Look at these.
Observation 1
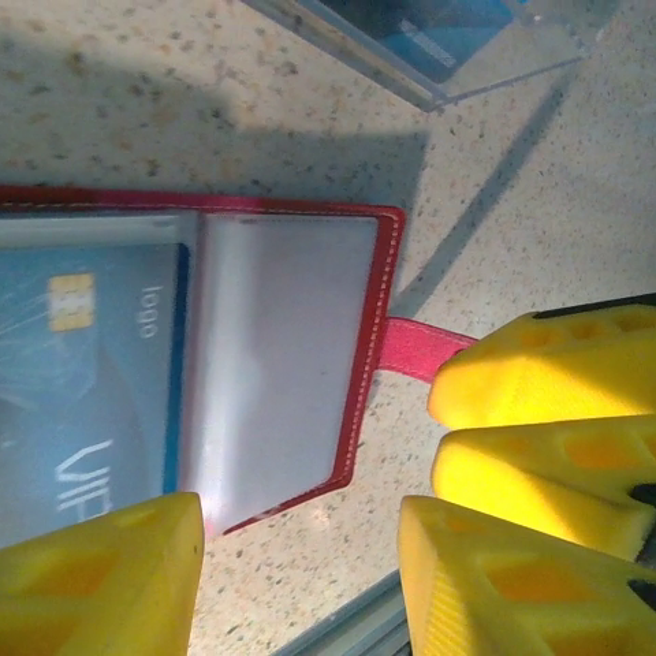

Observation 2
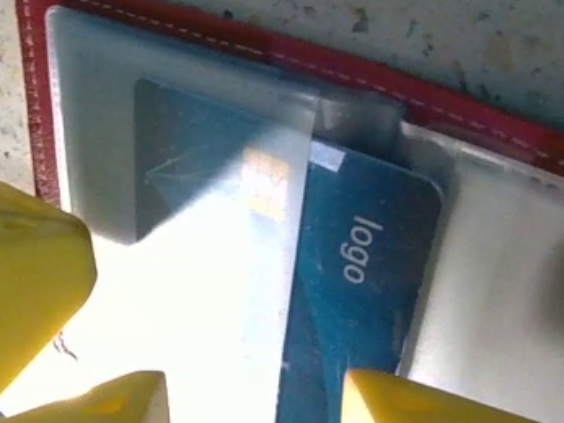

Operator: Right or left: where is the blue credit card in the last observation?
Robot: right
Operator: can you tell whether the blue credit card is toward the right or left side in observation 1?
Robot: left
